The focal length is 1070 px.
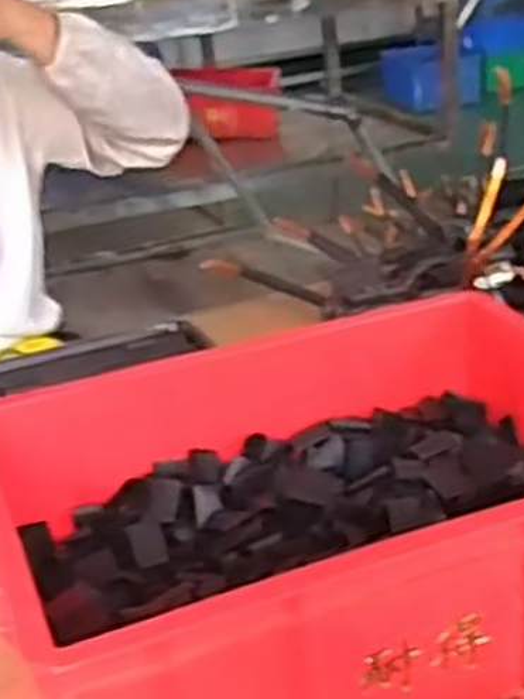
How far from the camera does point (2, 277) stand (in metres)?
1.317

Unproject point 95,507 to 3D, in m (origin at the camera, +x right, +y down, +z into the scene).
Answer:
(-0.118, 0.113, 0.765)

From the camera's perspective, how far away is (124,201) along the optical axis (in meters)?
2.633

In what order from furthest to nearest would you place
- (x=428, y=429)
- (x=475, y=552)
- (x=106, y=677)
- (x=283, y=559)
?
(x=428, y=429), (x=283, y=559), (x=475, y=552), (x=106, y=677)

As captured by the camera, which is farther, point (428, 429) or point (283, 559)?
point (428, 429)

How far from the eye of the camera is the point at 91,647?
1.641ft

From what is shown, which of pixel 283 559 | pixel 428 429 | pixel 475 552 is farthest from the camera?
pixel 428 429

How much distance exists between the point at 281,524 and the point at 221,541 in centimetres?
4.4

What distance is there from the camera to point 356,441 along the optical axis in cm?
78.7

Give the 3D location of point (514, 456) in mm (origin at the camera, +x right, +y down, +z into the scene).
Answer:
(176, 75, 737)

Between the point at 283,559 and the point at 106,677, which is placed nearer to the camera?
the point at 106,677

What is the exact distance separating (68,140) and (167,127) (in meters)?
0.149

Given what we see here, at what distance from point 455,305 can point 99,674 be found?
1.429 feet

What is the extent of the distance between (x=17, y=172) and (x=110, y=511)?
26.66 inches

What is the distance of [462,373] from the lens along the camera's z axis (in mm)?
837

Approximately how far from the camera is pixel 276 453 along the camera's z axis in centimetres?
78.6

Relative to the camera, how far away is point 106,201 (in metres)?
2.585

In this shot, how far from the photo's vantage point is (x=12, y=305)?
133.3cm

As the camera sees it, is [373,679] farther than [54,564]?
No

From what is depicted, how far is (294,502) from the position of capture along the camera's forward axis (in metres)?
0.745

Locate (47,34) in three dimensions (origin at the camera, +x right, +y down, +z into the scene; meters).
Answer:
(-0.217, -0.318, 1.125)

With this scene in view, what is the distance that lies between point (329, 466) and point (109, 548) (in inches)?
6.63

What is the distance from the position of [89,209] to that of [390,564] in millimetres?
2197
